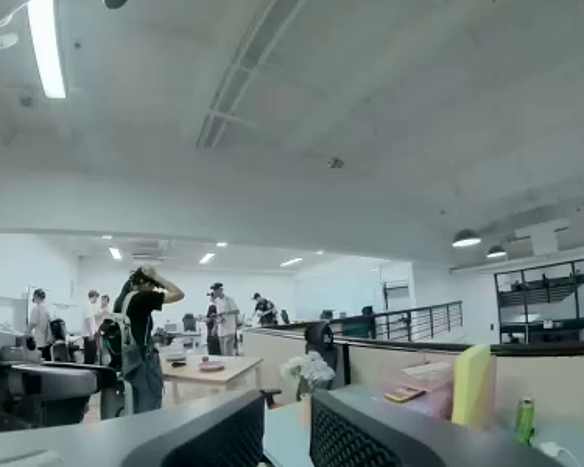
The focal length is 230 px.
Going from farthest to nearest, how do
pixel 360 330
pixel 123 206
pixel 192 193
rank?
pixel 360 330 → pixel 192 193 → pixel 123 206

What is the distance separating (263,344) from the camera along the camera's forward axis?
89.46 inches

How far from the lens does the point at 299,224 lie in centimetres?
358.3

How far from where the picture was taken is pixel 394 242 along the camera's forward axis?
15.236 ft

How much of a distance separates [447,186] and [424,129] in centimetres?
170.7

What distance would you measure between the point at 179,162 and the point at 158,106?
0.750m

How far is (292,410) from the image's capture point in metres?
0.938

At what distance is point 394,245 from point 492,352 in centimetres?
419.6

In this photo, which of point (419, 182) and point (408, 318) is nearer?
point (419, 182)

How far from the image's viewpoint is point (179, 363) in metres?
1.872

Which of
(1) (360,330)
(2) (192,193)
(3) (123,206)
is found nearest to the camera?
(3) (123,206)

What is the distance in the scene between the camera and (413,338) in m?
5.047

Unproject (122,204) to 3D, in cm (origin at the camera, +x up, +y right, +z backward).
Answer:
(40.5, -197.5, -243.2)

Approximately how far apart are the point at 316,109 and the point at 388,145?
1.291 meters

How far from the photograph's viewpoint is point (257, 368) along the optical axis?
207.2cm

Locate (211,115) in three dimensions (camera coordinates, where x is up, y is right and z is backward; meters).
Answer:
(1.383, -0.914, -2.583)

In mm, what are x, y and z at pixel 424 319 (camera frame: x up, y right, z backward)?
(-2149, 3502, -5405)

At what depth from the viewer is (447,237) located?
5871 millimetres

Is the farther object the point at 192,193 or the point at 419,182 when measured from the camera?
the point at 419,182

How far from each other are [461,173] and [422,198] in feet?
3.351

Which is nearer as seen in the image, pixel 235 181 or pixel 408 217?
pixel 235 181

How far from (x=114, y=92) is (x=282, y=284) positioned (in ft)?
18.180

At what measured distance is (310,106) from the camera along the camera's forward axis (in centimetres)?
280.8
